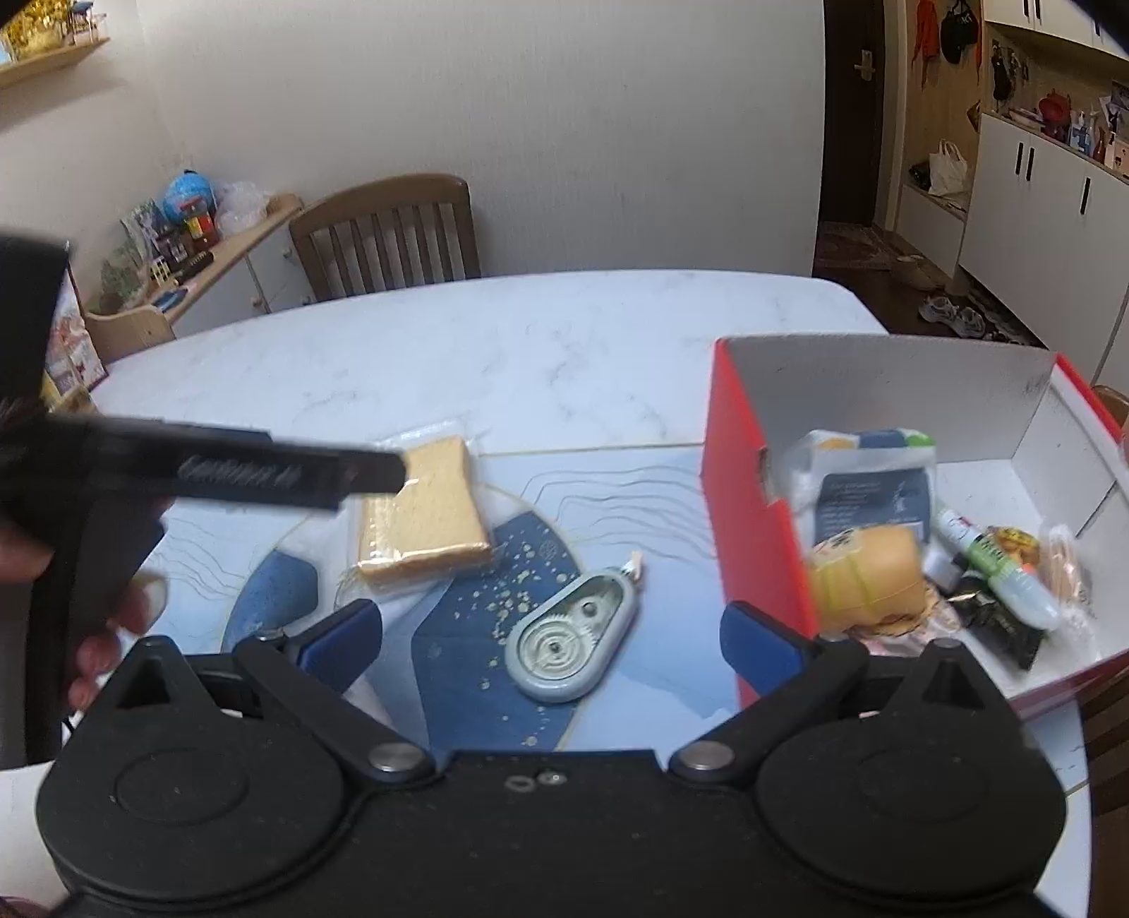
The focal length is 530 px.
### Moving the box @ (805, 383) horizontally to reach the pale blue-grey correction tape dispenser: right or left?
(1) left
(2) right
1

### Picture-wise, does getting the pale blue-grey correction tape dispenser to the box @ (805, 383) require moving it down or up?
(1) down
(2) up
2

